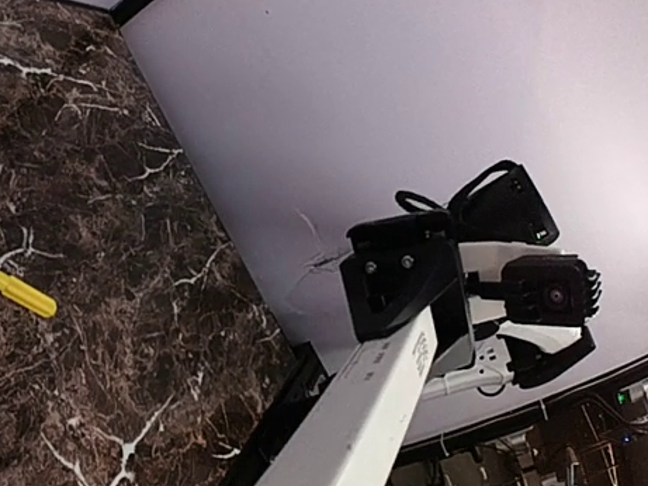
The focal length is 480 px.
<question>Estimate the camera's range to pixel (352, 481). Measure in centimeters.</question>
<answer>12.3</answer>
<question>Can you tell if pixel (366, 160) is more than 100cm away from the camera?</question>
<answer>nope</answer>
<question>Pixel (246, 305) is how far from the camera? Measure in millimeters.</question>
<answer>742</answer>
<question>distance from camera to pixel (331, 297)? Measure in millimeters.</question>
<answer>848</answer>
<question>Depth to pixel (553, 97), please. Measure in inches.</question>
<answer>27.2</answer>
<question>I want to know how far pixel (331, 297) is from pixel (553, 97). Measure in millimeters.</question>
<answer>508</answer>
